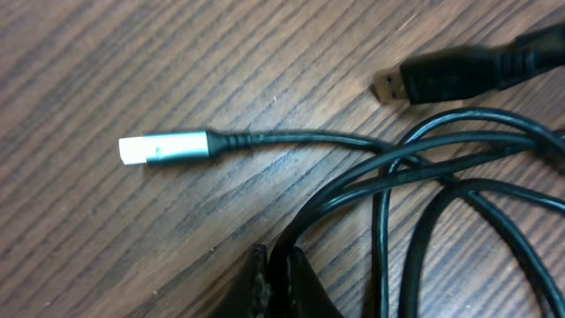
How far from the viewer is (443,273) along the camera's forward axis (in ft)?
0.33

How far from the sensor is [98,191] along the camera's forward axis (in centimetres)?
10.9

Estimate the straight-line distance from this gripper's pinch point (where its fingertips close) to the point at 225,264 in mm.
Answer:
21

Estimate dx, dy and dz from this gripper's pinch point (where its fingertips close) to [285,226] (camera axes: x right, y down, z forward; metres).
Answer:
(0.002, -0.009, 0.010)

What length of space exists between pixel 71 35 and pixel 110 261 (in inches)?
3.87

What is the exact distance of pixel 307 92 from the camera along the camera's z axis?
0.384 feet

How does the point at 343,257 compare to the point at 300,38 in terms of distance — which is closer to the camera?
the point at 343,257

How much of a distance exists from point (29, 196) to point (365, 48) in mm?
146

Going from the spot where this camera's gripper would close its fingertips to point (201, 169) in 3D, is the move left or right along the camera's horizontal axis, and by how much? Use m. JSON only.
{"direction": "left", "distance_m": 0.030}

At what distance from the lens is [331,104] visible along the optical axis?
4.56 inches

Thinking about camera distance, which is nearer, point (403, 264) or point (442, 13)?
point (403, 264)

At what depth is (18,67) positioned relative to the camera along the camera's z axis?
121mm

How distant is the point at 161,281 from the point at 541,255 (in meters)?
0.14

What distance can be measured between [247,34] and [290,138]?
5.1 centimetres

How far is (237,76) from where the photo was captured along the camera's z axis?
0.391ft

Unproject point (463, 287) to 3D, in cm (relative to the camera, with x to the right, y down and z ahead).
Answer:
(6.3, 4.5, 10.0)

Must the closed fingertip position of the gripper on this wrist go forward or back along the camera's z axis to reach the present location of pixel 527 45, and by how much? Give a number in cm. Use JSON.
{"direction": "back", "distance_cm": 1.9}

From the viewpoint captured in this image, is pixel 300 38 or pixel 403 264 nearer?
pixel 403 264

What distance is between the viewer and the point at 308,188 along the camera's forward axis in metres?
0.11

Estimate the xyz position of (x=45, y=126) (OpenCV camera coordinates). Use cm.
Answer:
(-9.6, -1.3, 11.5)

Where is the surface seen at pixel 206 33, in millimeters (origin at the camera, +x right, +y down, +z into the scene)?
(-34, -55, 124)

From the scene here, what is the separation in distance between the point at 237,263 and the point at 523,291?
0.10 m

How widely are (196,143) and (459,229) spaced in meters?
0.10

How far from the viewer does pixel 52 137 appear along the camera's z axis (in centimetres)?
11.4

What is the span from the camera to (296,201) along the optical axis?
10.7 cm
